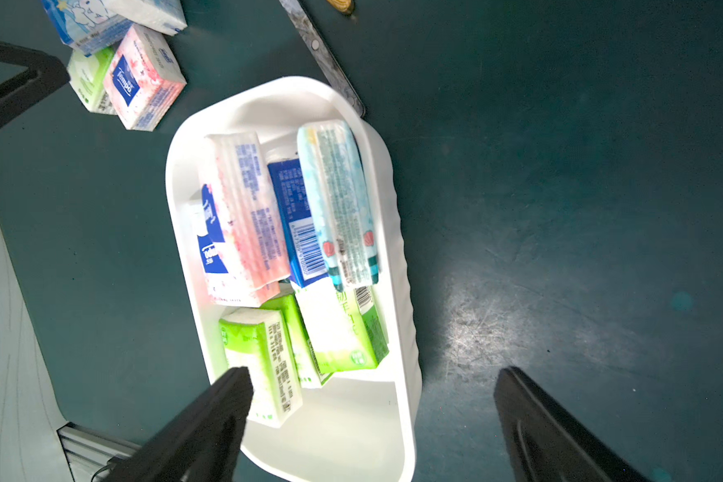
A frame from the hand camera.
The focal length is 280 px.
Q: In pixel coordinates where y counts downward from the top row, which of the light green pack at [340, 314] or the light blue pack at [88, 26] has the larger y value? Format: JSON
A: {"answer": "the light green pack"}
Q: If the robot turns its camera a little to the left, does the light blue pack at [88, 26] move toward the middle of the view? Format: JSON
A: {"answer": "yes"}
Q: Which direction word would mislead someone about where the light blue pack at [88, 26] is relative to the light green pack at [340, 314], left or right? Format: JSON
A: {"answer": "right"}
